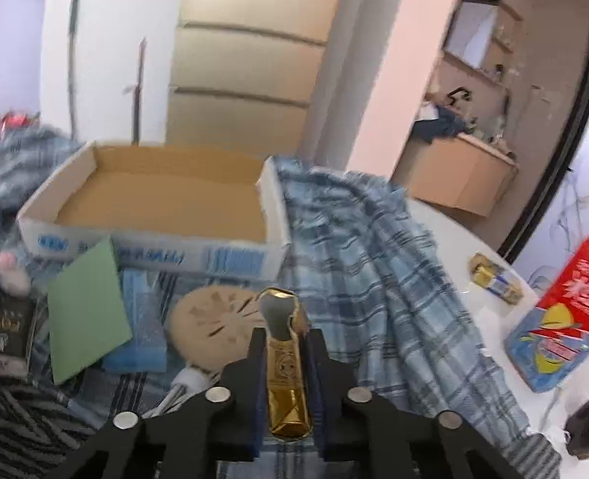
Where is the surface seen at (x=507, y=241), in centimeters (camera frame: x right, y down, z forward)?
(141.6, -1.1, 163.5)

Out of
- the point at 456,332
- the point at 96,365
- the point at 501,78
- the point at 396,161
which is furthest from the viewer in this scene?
the point at 501,78

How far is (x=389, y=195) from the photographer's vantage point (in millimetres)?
426

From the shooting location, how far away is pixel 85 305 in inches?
6.24

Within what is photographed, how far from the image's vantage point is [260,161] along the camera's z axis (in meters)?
0.378

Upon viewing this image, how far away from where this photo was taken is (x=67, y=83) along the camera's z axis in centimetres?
113.1

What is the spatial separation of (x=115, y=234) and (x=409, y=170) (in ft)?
4.709

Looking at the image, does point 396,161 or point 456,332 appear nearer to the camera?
point 456,332

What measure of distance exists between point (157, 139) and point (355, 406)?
5.658 ft

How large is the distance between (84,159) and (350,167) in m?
1.172

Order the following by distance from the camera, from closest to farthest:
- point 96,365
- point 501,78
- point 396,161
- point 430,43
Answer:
point 96,365
point 430,43
point 396,161
point 501,78

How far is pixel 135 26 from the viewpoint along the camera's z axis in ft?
3.510

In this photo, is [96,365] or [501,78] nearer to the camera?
[96,365]

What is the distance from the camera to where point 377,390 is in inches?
7.69

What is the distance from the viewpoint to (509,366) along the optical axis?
241 millimetres

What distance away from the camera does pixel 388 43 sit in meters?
0.980

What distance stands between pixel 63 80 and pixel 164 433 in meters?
1.881

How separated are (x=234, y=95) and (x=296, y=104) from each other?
0.230 meters

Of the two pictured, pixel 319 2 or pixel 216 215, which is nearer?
pixel 216 215

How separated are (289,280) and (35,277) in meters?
0.232

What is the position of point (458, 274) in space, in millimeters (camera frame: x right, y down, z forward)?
(222, 44, 360)

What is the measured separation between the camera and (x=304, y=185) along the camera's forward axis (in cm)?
40.7

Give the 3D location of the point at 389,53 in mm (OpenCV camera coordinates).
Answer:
(390, -759, 1009)
